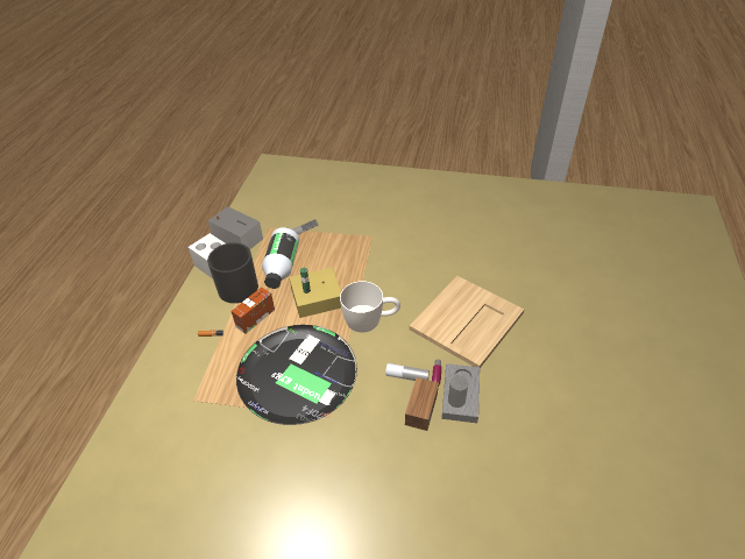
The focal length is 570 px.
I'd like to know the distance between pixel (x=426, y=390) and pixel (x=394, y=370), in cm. 7.1 centimeters
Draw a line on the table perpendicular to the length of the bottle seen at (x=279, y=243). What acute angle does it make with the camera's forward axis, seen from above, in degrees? 85 deg
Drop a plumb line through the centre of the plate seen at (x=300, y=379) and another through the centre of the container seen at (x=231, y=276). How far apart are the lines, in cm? 24.8 centimeters
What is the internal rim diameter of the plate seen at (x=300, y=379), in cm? 19.7 centimeters
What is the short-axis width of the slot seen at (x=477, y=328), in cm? 4.0 centimeters
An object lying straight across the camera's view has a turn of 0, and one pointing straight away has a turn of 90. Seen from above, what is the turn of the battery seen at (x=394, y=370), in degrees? 13 deg
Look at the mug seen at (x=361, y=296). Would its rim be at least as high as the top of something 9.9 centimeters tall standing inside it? no
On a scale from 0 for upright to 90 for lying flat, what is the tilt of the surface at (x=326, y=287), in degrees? 89 deg
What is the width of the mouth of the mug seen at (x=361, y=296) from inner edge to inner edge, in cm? 7.3 centimeters
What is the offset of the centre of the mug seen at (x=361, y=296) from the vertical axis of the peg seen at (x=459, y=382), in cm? 23.8 centimeters
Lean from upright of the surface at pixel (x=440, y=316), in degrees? 90 deg
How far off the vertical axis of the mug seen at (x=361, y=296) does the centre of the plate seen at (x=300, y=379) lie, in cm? 16.4 centimeters
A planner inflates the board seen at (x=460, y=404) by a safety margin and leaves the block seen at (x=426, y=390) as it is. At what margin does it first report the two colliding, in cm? 1.0 centimeters
